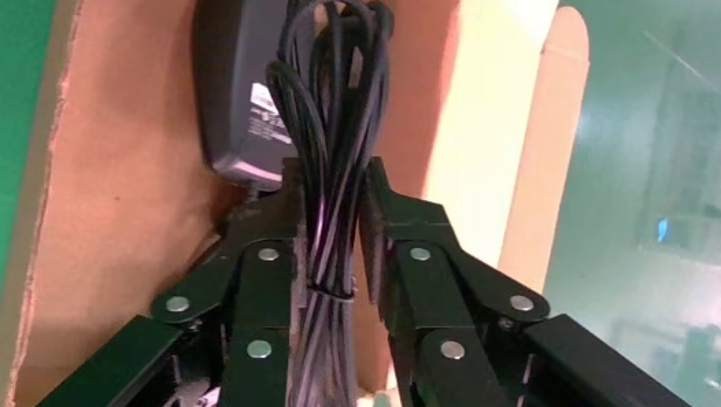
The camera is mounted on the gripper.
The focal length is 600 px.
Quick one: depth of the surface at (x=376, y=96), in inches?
approximately 5.6 inches
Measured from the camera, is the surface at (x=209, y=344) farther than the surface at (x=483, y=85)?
no
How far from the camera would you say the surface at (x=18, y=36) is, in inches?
approximately 8.5 inches
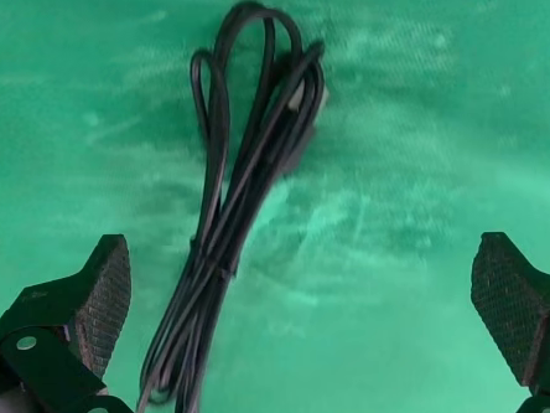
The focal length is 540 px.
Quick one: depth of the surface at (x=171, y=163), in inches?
approximately 7.3 inches
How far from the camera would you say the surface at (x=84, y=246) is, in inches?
approximately 7.5 inches
